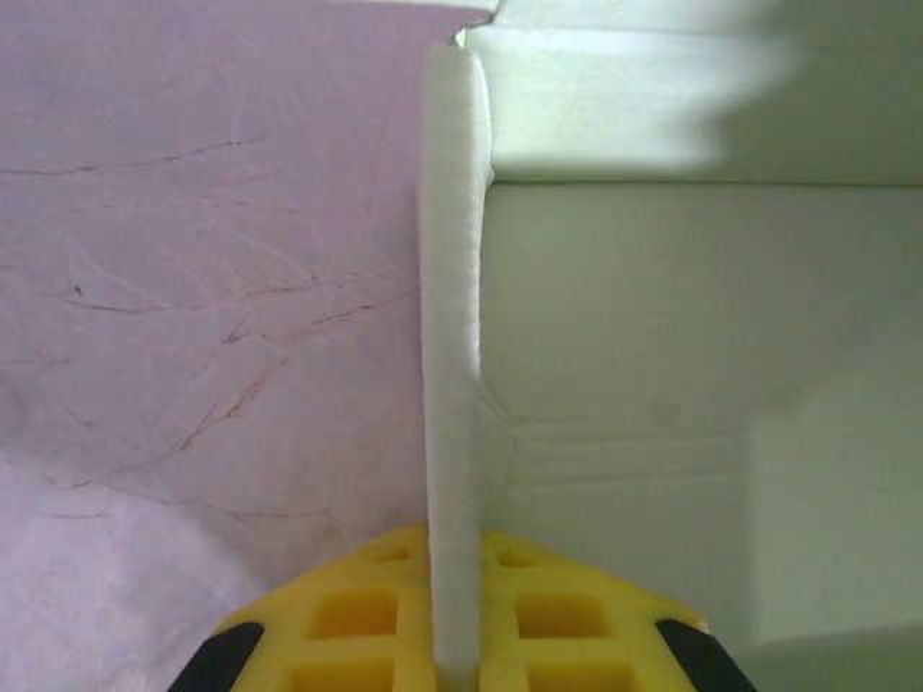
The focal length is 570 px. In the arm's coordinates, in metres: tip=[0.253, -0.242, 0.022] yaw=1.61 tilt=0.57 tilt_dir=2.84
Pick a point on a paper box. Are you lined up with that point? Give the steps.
Paper box: at (620, 361)
Going straight down, the gripper lands at: (453, 555)
Error right in the image ≈ 0.030 m
Error up in the image ≈ 0.033 m
Image right, in the arm's axes = (cos(yaw), sin(yaw)) = (cos(1.61), sin(1.61)) = (-0.039, 0.999)
Image up, in the arm's axes = (-sin(yaw), cos(yaw)) = (-0.999, -0.039)
Move = error right × image right + error up × image up = 0.030 × (-0.039, 0.999) + 0.033 × (-0.999, -0.039) = (-0.034, 0.029) m
New position = tip + move = (0.253, -0.242) + (-0.034, 0.029) = (0.219, -0.213) m
Distance to move = √((-0.034)² + 0.029²) = 0.045 m
Lined up (within 0.02 m)? 0.045 ≥ 0.02, so no
